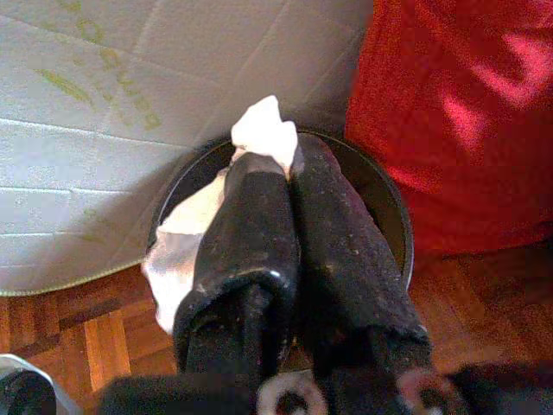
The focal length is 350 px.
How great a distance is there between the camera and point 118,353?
23.87 inches

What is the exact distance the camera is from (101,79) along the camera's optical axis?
0.301 m

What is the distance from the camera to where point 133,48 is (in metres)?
0.287

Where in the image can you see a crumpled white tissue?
[263,129]

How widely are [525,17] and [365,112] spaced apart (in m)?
0.151

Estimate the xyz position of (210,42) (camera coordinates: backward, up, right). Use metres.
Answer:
(-0.309, 0.146, -0.057)

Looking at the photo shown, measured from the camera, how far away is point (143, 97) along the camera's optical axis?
0.333 metres

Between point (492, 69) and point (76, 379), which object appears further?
point (76, 379)

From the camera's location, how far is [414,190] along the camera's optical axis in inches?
15.88

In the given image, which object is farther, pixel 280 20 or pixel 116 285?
pixel 116 285

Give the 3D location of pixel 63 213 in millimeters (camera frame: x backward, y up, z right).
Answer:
(-446, -11, -273)

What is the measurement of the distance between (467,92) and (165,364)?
1.928 ft

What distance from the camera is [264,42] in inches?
13.01

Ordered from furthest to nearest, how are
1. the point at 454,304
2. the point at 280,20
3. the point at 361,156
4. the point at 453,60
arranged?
the point at 454,304 → the point at 361,156 → the point at 280,20 → the point at 453,60

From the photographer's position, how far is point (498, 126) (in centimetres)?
31.2

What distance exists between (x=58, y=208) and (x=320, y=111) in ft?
1.173

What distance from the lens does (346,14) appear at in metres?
0.336

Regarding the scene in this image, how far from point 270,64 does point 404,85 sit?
0.140 metres
